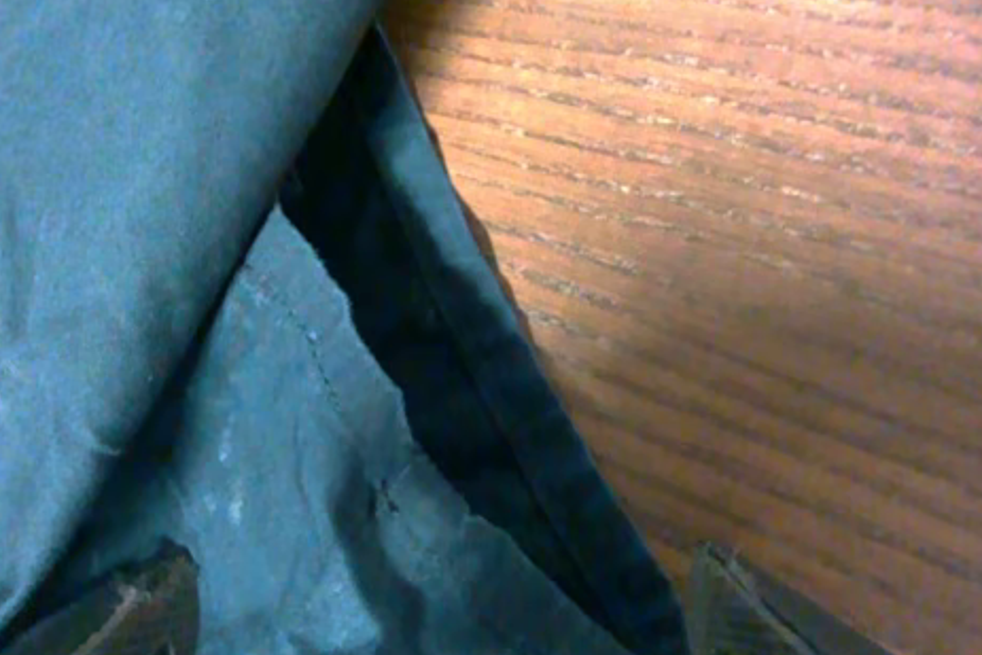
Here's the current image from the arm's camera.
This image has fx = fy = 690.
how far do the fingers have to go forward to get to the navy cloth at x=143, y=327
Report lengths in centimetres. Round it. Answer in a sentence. Projected onto the approach axis, the distance from the fingertips to the navy cloth at x=143, y=327 comes to 4 centimetres.
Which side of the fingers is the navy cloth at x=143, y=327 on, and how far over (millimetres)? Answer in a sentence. The lateral move that lines the hand up with the navy cloth at x=143, y=327 is 52 millimetres to the left.
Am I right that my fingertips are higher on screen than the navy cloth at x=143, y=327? No.
